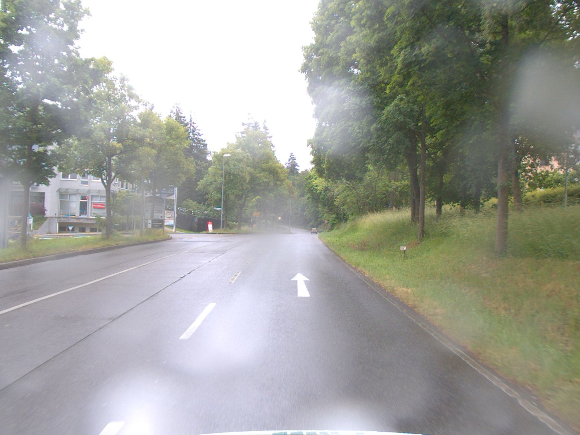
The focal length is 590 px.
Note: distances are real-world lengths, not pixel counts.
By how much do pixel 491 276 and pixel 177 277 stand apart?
7.44 metres

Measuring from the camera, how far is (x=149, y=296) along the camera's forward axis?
10.8 meters

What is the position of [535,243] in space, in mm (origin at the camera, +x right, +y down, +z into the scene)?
(5636, 577, 13481)

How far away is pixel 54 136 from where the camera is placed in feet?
65.3

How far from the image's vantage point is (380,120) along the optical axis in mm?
23246

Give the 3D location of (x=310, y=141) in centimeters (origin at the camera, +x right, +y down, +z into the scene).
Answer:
(121, -414, 3365)

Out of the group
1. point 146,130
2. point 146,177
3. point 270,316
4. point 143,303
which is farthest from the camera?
point 146,177

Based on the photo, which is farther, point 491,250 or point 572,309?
point 491,250

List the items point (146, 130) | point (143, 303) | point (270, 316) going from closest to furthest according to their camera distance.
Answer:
point (270, 316) < point (143, 303) < point (146, 130)

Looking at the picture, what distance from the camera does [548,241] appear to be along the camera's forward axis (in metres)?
12.6

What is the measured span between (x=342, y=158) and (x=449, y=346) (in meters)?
28.2

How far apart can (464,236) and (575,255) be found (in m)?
7.43

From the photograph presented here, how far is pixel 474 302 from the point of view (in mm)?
10359

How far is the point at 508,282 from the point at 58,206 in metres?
65.3

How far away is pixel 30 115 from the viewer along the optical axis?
20.5 meters

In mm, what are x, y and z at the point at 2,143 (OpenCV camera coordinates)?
(-9183, -2262, 18676)

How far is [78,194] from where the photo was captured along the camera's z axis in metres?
69.7

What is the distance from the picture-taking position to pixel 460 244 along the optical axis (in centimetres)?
1894

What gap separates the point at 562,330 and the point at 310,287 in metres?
5.57

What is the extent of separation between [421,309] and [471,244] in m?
8.80

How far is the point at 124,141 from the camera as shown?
30.3 meters

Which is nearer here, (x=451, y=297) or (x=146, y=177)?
(x=451, y=297)

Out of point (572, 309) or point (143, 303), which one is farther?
point (143, 303)
